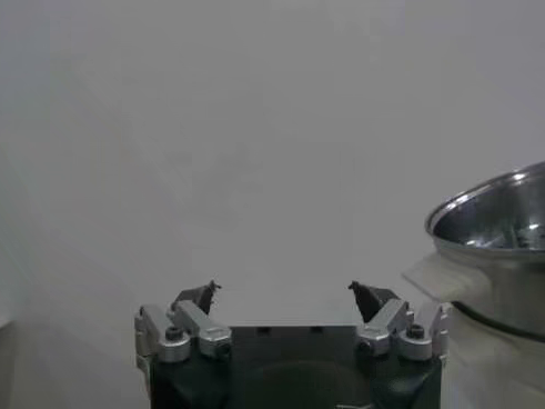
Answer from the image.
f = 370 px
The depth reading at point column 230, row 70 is 58 cm.
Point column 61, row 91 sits 58 cm from the camera.
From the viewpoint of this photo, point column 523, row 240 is 43 cm away.
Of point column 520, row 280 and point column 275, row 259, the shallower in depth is point column 520, row 280.
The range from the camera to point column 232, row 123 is 59 cm.
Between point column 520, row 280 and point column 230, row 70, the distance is 48 cm.
